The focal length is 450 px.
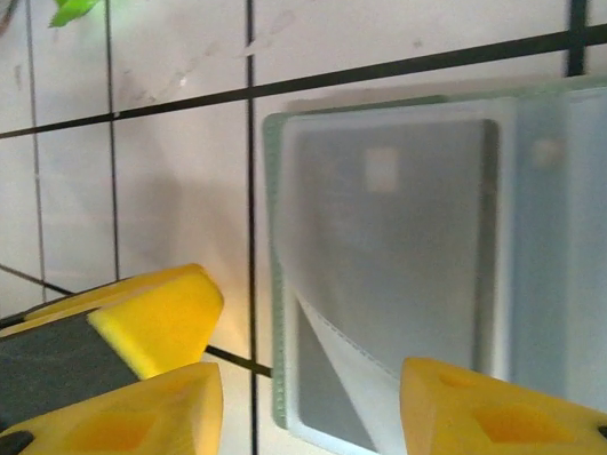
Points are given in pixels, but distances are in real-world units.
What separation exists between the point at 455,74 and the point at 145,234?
0.154 m

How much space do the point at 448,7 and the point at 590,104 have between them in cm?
4.4

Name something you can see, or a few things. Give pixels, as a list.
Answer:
- clear sleeves (368, 374)

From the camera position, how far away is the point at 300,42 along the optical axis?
0.464 ft

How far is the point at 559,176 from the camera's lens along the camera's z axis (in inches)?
3.52

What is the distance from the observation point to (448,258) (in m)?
0.103

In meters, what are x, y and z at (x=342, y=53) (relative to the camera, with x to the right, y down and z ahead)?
(0.011, -0.051, 0.132)

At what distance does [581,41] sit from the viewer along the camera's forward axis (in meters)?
0.094

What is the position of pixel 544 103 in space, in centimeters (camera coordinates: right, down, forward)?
(4.9, -2.5, 9.1)

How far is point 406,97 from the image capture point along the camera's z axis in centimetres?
12.0

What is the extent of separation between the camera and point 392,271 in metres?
0.113

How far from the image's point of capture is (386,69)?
12.3cm

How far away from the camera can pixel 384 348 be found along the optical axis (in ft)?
0.384

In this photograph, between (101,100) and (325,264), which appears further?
(101,100)

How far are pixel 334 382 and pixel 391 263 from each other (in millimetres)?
45

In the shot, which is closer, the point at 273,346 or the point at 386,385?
the point at 386,385

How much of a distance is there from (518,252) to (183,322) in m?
0.101

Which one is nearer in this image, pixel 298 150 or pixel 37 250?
pixel 298 150
